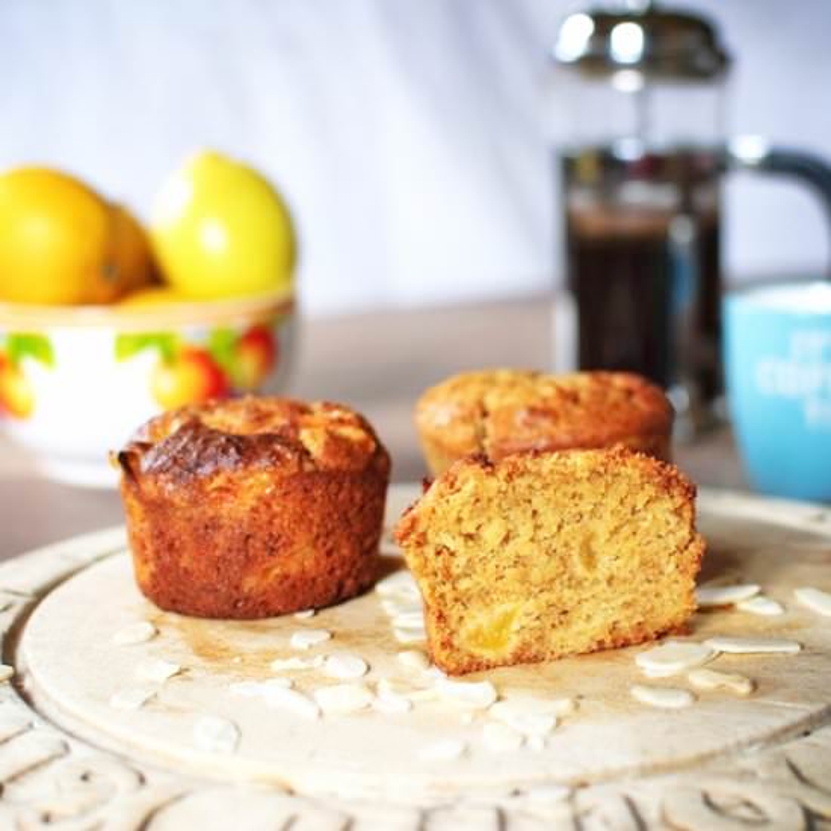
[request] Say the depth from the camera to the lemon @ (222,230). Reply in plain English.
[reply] The distance from the camera to the lemon @ (222,230) is 801 mm.
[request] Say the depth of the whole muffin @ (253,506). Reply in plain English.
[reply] The distance from the camera to the whole muffin @ (253,506) is 611 mm.
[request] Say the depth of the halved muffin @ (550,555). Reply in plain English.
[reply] The distance from the camera to the halved muffin @ (550,555) is 579 mm.
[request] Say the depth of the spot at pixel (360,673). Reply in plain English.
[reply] The distance from the camera to the spot at pixel (360,673) is 569 mm.
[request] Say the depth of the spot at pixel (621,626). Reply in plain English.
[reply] The distance from the camera to the spot at pixel (621,626) is 587 mm.
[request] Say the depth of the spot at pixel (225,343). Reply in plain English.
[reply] The distance from the camera to the spot at pixel (225,343) is 785 mm.
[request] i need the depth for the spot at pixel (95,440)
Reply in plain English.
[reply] Measured from the camera, the spot at pixel (95,440) is 787 mm away.
